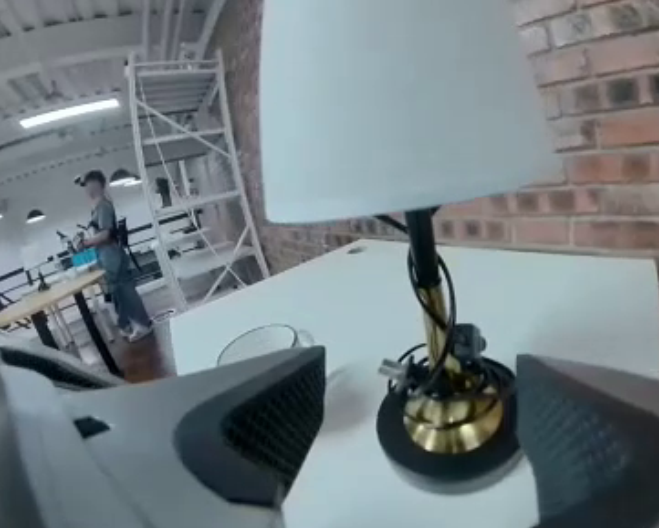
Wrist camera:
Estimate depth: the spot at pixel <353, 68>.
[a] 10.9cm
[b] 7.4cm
b
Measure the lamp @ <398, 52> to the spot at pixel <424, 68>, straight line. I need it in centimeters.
1.0cm
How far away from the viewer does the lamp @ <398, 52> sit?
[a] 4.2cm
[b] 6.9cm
b
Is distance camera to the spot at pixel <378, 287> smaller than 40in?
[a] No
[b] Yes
b
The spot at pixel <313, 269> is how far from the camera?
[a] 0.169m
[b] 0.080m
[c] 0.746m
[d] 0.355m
c
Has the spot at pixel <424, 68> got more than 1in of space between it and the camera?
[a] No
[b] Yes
b
